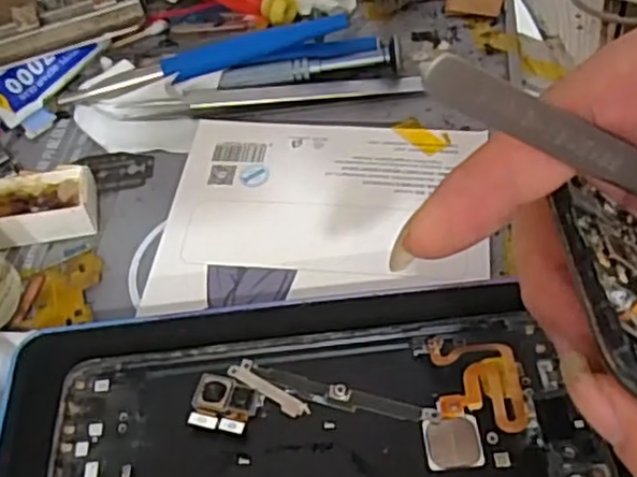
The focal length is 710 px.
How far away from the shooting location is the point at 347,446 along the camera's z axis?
0.202 metres

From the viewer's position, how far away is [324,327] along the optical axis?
0.221 meters

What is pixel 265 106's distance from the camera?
0.993 ft

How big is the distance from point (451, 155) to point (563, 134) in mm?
134

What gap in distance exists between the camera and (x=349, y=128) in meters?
0.293

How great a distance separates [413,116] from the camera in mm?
298

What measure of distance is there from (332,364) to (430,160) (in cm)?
9.8

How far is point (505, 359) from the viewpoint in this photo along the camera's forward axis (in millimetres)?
210

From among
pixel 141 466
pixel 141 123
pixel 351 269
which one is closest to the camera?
pixel 141 466

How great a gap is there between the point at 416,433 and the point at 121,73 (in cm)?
20.2

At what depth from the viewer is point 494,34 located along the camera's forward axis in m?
0.325

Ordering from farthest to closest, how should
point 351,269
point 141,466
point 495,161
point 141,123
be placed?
1. point 141,123
2. point 351,269
3. point 141,466
4. point 495,161

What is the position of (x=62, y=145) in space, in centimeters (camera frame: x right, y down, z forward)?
(-11.0, -4.0, 30.5)

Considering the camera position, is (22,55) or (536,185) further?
(22,55)

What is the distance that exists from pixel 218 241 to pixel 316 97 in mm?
83

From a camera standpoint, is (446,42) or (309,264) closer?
(309,264)

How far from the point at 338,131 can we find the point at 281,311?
3.83 inches

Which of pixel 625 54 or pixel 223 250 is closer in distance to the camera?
pixel 625 54

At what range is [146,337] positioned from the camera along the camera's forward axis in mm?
224

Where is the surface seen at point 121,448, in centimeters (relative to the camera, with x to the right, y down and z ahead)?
(-5.8, 6.2, 20.9)

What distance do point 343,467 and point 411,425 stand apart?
0.076ft

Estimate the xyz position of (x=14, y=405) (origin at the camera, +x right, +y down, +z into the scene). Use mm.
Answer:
(-92, 51, 214)

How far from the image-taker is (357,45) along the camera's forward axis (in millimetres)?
315
